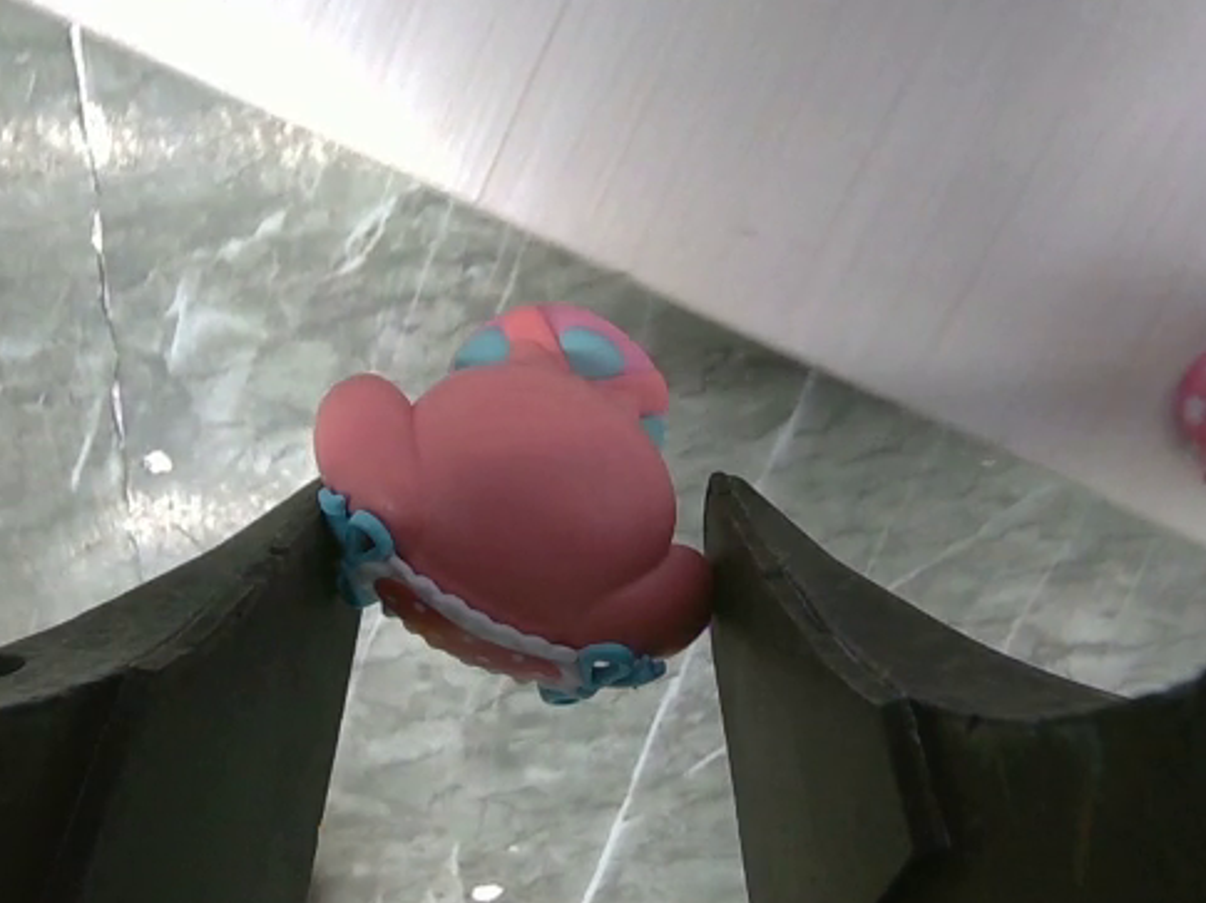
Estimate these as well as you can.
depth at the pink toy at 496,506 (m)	0.118
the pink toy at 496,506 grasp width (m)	0.043
